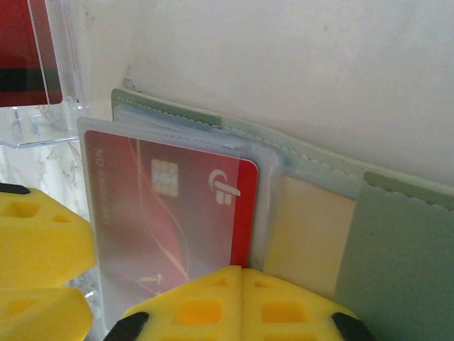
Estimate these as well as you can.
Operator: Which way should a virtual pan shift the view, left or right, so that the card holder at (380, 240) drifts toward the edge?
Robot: Left
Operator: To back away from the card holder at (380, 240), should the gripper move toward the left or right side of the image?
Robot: Left
